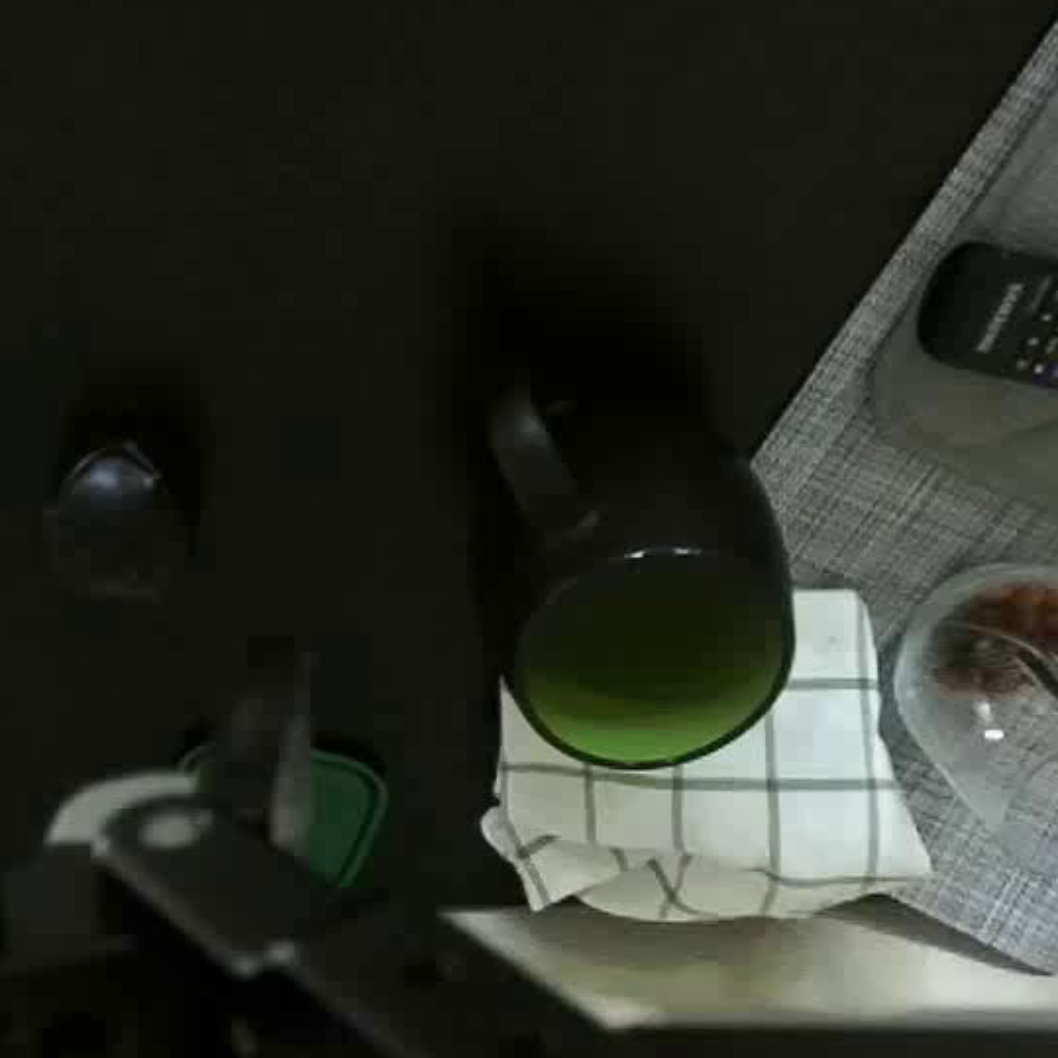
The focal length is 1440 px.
Input: How wide does the black mug seen at (644,621) measure in centimeters?
Output: 8.5
Input: closest to cam between the woven grey placemat seen at (888,519) and the black remote control seen at (1045,322)?
Output: black remote control
Input: At what distance from the camera does the black mug seen at (644,621) appear in centimeters?
Output: 43.0
